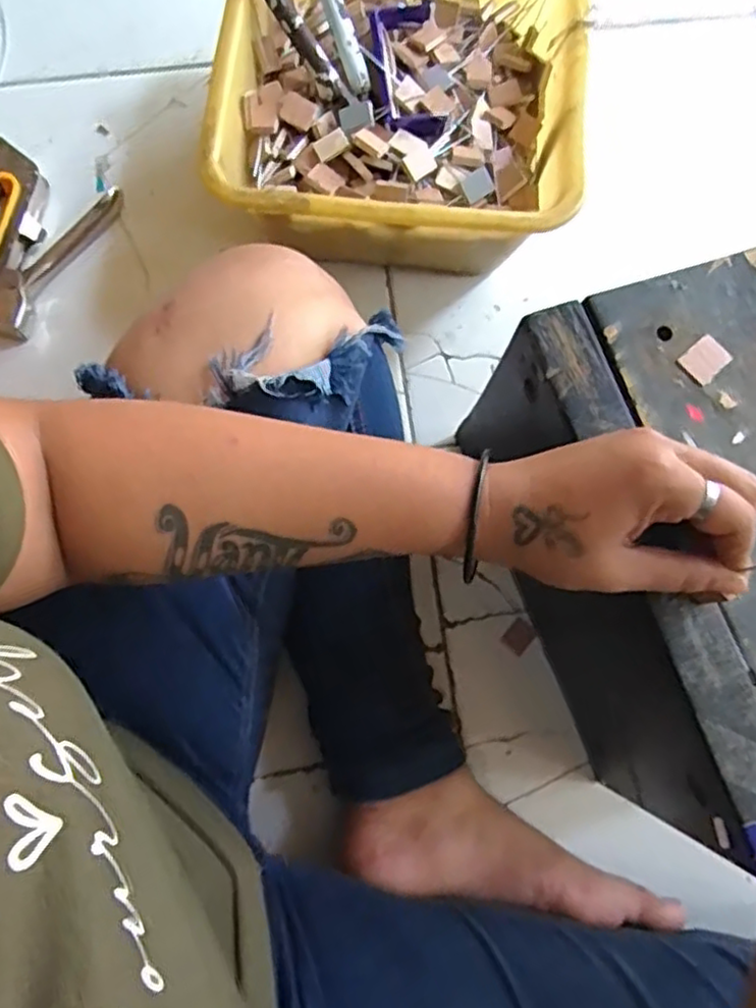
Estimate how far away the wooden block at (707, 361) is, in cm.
35.0
